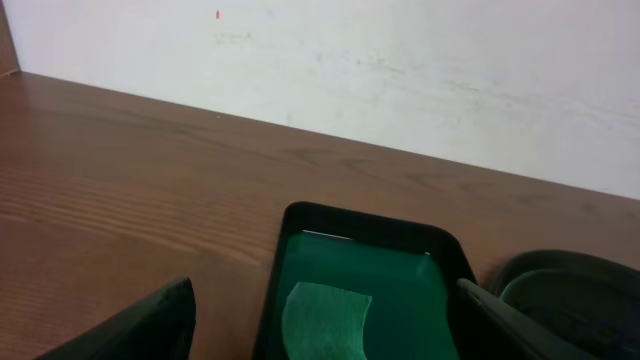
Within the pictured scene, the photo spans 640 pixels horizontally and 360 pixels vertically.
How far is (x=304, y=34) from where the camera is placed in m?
0.532

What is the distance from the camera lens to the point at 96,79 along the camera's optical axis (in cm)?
58.9

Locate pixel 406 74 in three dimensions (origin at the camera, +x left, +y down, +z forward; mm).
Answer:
(-144, -182, 555)

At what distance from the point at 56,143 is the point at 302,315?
1.330 feet

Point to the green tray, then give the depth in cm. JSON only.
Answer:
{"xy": [395, 290], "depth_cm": 32.0}

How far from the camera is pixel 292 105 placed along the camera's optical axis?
593mm

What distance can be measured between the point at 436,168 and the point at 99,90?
24.70 inches

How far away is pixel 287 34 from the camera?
533 mm

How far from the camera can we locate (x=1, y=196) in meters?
0.324

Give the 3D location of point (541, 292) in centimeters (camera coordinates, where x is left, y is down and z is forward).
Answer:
(-24.3, 12.4, 35.6)

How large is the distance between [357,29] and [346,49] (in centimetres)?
3.5

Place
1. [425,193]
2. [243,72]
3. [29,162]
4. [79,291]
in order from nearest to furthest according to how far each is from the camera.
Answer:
[79,291] → [29,162] → [425,193] → [243,72]

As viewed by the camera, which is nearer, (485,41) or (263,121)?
(485,41)

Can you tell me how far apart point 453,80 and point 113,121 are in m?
0.558

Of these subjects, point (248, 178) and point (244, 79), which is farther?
point (244, 79)

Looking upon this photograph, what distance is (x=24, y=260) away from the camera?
0.881 feet

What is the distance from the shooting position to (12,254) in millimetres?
271

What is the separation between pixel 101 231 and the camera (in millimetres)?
311
